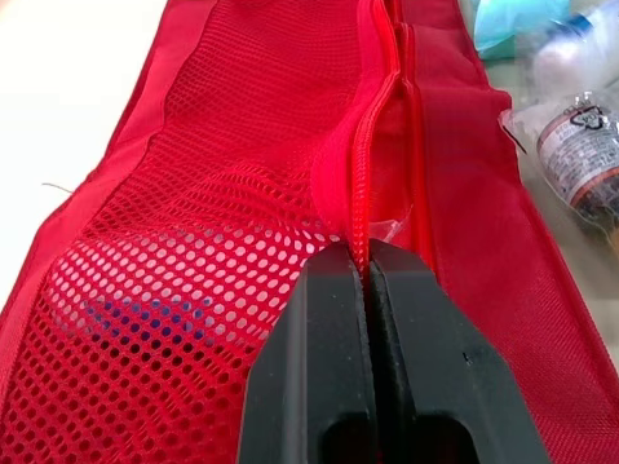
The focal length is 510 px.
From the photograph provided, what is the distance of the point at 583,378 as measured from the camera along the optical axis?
125 mm

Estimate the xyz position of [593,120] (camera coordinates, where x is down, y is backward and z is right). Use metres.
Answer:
(-0.037, -0.166, 0.095)

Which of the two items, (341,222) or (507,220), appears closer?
(341,222)

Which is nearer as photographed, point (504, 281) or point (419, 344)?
point (419, 344)

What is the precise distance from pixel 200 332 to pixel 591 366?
0.097m

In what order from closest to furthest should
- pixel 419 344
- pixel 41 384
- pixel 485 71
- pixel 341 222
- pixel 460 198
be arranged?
pixel 419 344, pixel 341 222, pixel 41 384, pixel 460 198, pixel 485 71

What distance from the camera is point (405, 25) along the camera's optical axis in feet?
0.698

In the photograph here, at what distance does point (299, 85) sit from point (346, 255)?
0.459ft

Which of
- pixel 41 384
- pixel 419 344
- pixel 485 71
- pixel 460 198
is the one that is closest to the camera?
pixel 419 344

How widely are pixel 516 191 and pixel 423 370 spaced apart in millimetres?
120

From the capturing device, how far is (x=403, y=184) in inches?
6.33

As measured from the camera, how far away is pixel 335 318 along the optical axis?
6.8 cm

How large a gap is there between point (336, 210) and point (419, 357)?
40 mm

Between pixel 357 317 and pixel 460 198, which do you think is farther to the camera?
pixel 460 198

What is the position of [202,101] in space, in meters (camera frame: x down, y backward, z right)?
(-0.057, -0.220, -0.047)

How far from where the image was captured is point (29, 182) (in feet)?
0.759

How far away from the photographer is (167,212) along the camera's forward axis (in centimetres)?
16.0

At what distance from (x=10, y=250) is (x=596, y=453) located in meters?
0.206

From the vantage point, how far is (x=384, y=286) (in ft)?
0.243

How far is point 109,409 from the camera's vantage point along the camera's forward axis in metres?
0.116

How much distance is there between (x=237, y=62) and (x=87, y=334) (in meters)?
0.149

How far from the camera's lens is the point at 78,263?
14.7 cm

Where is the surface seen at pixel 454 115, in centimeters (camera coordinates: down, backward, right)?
(-4.2, -18.0, 5.2)
